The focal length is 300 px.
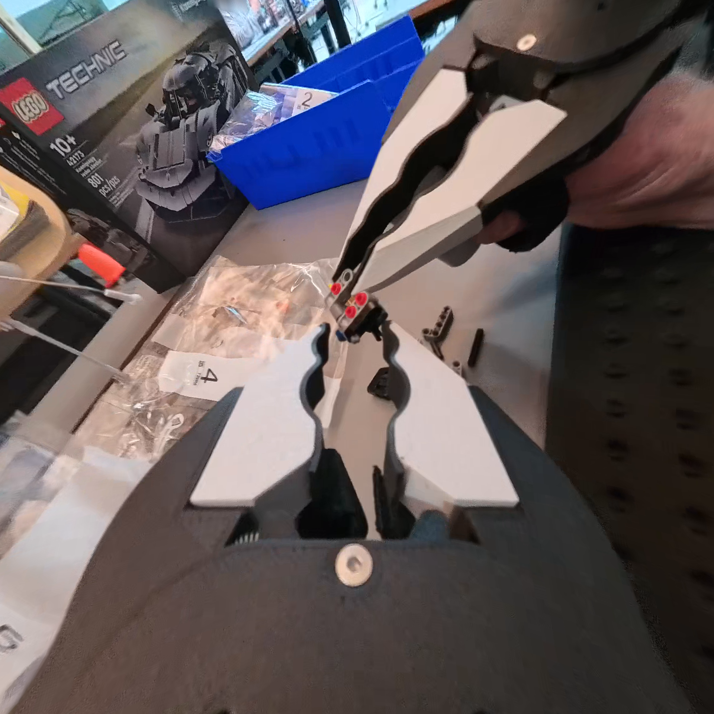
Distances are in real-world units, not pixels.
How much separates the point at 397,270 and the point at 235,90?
61.5 centimetres

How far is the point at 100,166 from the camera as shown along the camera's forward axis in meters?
0.38

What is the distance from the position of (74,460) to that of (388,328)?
41.5 cm

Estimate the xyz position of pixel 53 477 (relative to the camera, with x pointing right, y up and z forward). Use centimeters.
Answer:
(-33.7, -13.4, 33.3)

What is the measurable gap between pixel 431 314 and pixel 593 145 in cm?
15.3

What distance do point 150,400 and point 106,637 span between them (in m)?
0.27

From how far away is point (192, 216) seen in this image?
0.48 metres

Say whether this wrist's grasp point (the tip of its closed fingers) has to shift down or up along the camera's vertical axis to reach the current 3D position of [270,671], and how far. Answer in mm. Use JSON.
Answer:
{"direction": "down", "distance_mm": 56}

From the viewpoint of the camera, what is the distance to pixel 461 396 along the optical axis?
3.54 inches

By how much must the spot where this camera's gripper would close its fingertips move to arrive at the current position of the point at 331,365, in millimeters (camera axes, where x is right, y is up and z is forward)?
(-22, -23, 111)

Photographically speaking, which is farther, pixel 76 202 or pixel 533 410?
pixel 76 202

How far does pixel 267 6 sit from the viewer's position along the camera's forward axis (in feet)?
7.51

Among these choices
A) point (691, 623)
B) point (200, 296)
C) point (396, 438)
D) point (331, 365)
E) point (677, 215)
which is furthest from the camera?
point (200, 296)

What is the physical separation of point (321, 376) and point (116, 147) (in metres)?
0.50

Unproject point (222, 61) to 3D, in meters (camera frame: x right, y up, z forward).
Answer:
(-0.222, 0.488, 0.494)

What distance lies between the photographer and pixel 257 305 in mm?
314

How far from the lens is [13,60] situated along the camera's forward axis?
13.663 ft

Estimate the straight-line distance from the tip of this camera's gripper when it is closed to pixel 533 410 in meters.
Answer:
0.12

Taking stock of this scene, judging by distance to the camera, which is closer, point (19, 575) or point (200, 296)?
point (19, 575)

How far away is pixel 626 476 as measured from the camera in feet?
0.43

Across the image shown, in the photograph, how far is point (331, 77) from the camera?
1.624 ft

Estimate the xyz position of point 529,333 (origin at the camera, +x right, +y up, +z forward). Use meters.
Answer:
(0.119, 0.017, 0.207)

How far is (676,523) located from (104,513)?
0.839ft

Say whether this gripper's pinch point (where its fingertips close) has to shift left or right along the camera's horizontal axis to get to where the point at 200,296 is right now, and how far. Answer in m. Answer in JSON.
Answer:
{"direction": "left", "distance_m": 0.172}

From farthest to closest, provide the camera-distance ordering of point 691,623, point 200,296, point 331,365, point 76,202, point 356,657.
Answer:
point 76,202, point 200,296, point 331,365, point 691,623, point 356,657

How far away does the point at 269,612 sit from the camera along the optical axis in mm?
44

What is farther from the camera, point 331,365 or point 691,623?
point 331,365
